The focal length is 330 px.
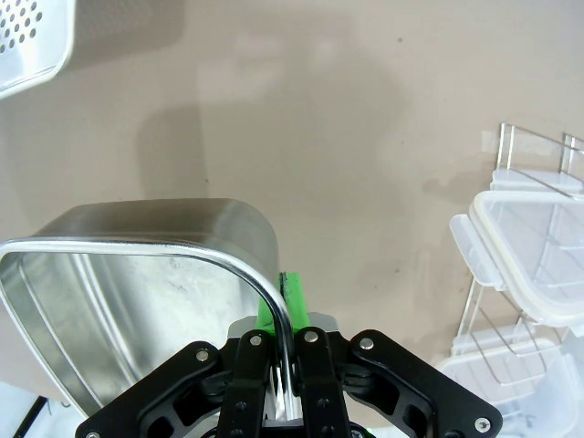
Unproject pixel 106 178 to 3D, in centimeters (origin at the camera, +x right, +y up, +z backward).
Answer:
(-17.3, 4.2, -26.7)

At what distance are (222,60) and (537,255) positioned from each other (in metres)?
0.36

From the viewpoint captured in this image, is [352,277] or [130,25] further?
[352,277]

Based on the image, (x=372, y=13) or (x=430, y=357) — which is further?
(x=430, y=357)

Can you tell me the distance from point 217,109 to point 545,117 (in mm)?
294

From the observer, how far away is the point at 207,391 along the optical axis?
0.312ft

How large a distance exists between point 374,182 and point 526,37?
0.659 ft

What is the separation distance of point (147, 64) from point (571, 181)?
0.42 metres

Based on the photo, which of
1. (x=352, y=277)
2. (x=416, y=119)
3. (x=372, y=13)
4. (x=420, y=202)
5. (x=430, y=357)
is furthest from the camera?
(x=430, y=357)

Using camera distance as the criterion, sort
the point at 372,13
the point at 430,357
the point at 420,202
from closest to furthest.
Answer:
1. the point at 372,13
2. the point at 420,202
3. the point at 430,357

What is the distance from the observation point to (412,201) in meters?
0.27

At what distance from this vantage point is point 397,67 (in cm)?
22.8

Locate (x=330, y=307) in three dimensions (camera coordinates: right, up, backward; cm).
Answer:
(3.4, -7.9, -30.9)

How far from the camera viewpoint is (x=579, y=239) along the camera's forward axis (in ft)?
0.93

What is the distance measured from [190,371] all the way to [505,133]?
29.3cm

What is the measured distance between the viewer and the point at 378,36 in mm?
219

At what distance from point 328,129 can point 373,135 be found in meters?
0.04

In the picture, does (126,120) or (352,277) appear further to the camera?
(352,277)

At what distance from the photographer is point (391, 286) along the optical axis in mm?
301

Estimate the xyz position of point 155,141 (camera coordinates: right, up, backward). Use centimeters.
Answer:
(-11.6, 6.9, -25.4)

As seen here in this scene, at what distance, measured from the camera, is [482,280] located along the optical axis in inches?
6.60

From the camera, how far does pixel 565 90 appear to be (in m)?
0.23

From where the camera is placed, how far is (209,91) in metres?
0.24
